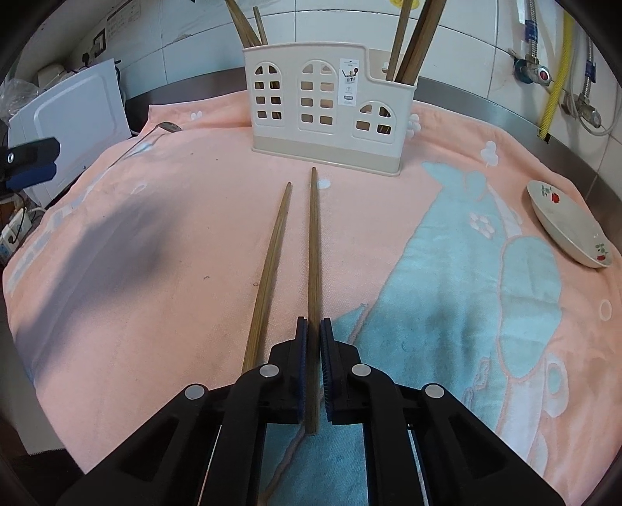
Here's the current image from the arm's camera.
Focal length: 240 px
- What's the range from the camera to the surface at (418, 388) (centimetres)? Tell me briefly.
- That's 10.5 cm.
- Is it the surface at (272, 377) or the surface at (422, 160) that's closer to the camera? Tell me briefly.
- Should be the surface at (272, 377).
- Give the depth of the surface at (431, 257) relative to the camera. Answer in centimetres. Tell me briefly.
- It's about 16.6 cm away.
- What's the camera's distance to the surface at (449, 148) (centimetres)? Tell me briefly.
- The surface at (449, 148) sits about 30.3 cm away.
